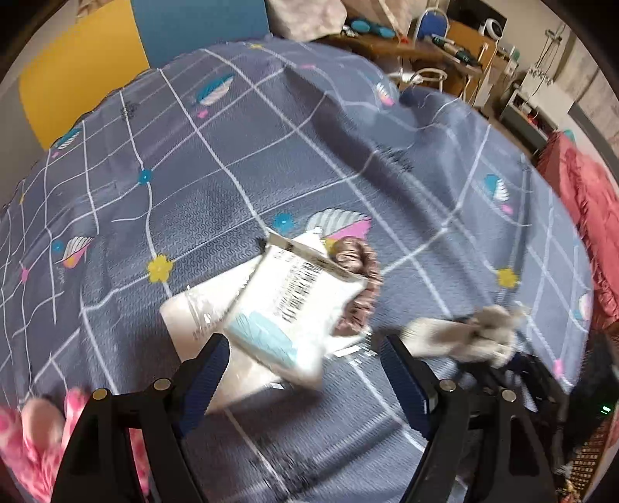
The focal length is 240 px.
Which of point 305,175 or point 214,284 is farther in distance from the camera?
point 305,175

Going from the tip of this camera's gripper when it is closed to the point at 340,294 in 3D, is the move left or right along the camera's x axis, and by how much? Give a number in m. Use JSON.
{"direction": "right", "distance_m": 0.026}

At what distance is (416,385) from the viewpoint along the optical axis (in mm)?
73

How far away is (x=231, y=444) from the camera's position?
0.143 metres

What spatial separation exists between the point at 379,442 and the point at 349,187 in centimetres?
24.1

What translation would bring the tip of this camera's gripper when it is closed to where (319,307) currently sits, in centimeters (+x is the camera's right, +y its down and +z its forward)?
(1.1, -1.0, 2.4)

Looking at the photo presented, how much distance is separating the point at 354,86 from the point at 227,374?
1.337 feet

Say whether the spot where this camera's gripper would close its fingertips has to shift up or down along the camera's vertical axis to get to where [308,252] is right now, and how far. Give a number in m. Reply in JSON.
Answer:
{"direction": "up", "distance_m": 0.048}

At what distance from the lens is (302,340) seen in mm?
144

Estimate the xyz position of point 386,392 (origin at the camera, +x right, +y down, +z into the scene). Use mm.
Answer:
(66, 99, 165)

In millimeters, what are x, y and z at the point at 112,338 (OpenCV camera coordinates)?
(-172, 62, 157)

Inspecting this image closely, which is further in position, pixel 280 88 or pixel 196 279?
pixel 280 88

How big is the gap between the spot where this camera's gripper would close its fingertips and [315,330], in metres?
0.020

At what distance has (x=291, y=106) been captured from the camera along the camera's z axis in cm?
26.3

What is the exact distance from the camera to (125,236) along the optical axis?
0.199 m

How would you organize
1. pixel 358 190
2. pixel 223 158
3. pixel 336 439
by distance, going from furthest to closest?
pixel 223 158
pixel 358 190
pixel 336 439

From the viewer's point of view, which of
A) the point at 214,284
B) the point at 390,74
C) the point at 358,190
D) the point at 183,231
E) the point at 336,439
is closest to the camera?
the point at 336,439

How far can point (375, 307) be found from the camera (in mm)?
192

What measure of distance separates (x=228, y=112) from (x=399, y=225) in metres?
0.273

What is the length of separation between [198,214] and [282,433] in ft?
0.694

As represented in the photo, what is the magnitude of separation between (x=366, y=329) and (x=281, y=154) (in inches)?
8.27

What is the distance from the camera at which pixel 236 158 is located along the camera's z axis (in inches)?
10.18

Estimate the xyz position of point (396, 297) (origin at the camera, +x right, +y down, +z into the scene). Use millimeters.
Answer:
(80, 24, 195)

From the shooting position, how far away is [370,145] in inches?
8.94

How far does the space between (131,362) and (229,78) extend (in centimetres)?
39.2

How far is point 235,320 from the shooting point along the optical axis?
0.152 meters

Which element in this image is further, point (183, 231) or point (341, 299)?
point (183, 231)
